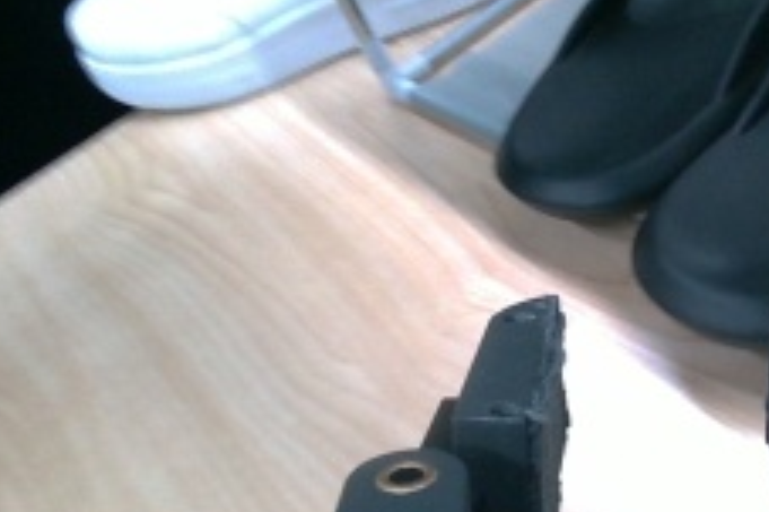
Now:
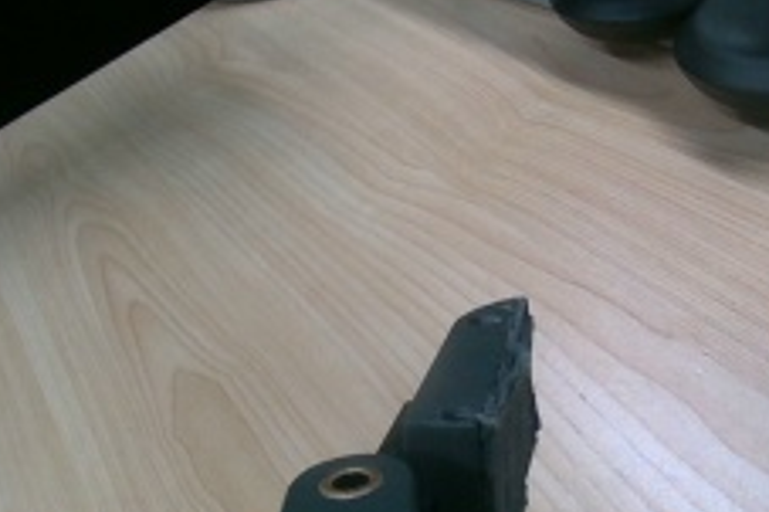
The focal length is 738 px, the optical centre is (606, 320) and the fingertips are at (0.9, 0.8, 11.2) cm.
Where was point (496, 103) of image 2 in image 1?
[437, 276]
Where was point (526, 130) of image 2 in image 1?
[469, 318]
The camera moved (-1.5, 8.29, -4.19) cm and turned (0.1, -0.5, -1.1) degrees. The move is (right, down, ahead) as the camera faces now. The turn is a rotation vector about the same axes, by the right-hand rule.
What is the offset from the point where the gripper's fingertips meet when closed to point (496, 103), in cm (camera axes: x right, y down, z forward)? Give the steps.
Match in image 1: (437, 276)
Lens distortion: small
Without the rotation = (437, 276) rotated by (-0.1, 0.5, 1.1) degrees = (445, 274)
Disparity in y = 274 - 103 = 171 px
Pixels from centre = 274 - 320 = -46 px
Depth = (focal length · move down - pixels from centre · move ahead) / disparity = (738 · 8.29 - (-46) · (-4.19)) / 171 = (6118.02 - 192.74) / 171 = 5925.28 / 171 = 34.7 cm
Right of the camera = (x - centre x) · depth / focal length = (496 - 606) · 34.7 / 738 = -5.2 cm
Down from the camera = (y - centre y) · depth / focal length = (103 - 320) · 34.7 / 738 = -10.2 cm
Offset = (right, down, depth) - fingertips = (-5.2, -10.2, 34.7) - (0.9, 0.8, 11.2) = (-6.1, -11.0, 23.5) cm
Between the fingers? no
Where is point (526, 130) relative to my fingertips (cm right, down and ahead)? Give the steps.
Match in image 1: (469, 318)
Lens distortion: small
Without the rotation = (469, 318) rotated by (-0.1, 0.5, 1.1) degrees = (476, 317)
Disparity in y = 317 - 130 = 187 px
Pixels from centre = 317 - 320 = -3 px
Depth = (focal length · move down - pixels from centre · move ahead) / disparity = (738 · 8.29 - (-3) · (-4.19)) / 187 = (6118.02 - 12.57) / 187 = 6105.45 / 187 = 32.6 cm
Right of the camera = (x - centre x) · depth / focal length = (526 - 606) · 32.6 / 738 = -3.5 cm
Down from the camera = (y - centre y) · depth / focal length = (130 - 320) · 32.6 / 738 = -8.4 cm
Offset = (right, down, depth) - fingertips = (-3.5, -8.4, 32.6) - (0.9, 0.8, 11.2) = (-4.4, -9.2, 21.4) cm
Between the fingers? no
